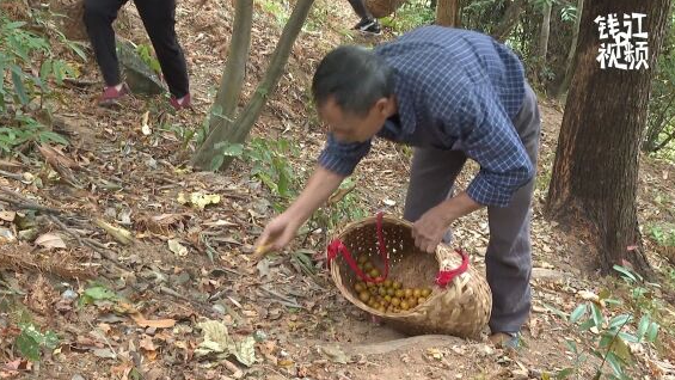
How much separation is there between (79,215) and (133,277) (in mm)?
456

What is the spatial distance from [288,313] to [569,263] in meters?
2.66

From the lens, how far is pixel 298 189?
4.40 m

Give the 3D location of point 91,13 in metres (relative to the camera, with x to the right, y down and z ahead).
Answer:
(-1.42, -1.02, 4.11)

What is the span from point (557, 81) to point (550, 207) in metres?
5.44

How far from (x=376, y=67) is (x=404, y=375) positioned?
4.10 feet

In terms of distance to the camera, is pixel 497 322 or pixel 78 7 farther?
pixel 78 7

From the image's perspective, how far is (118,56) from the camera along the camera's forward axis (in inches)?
188

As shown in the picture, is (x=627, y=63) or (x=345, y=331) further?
(x=627, y=63)

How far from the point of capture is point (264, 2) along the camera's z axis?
302 inches

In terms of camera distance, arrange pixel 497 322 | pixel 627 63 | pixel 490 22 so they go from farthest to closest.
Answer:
pixel 490 22, pixel 627 63, pixel 497 322

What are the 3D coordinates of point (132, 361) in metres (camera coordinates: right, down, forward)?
(-0.73, 0.61, 2.51)

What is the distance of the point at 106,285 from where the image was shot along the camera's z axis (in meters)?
2.89

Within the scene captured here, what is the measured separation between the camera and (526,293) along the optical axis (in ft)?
11.7

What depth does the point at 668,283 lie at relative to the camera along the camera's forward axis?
17.7 feet

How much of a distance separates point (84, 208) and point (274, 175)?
1274 mm

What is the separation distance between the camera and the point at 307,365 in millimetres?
2797

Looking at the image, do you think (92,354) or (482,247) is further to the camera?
(482,247)

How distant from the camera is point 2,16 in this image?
13.2ft

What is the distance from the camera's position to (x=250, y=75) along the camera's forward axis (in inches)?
237

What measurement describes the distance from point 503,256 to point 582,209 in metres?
2.09

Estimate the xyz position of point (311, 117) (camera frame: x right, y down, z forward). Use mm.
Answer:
(-222, -611, 5999)

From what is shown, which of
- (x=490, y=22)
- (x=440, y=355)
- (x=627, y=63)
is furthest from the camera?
(x=490, y=22)
